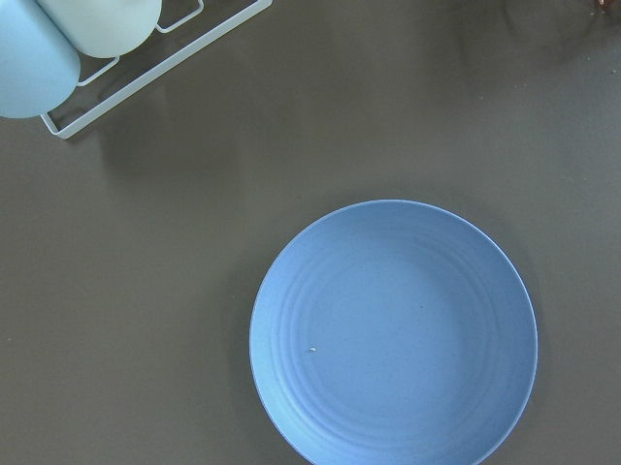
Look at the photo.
Prompt: What's the distance from my viewpoint to the spot at (421,349)?
A. 21 centimeters B. 38 centimeters C. 67 centimeters
Response: B. 38 centimeters

Prompt: What's the distance from my viewpoint to the spot at (537,153)?
A. 22 centimeters B. 39 centimeters
Response: B. 39 centimeters

Prompt: What's the distance from my viewpoint to the spot at (72,325)?
A. 40 centimeters B. 84 centimeters C. 58 centimeters
Response: A. 40 centimeters

Prompt: What's the distance from my viewpoint to the spot at (355,352)?
A. 38 centimeters B. 81 centimeters
Response: A. 38 centimeters

Prompt: What's the distance from my viewpoint to the spot at (86,237)?
A. 40 centimeters B. 24 centimeters
Response: A. 40 centimeters

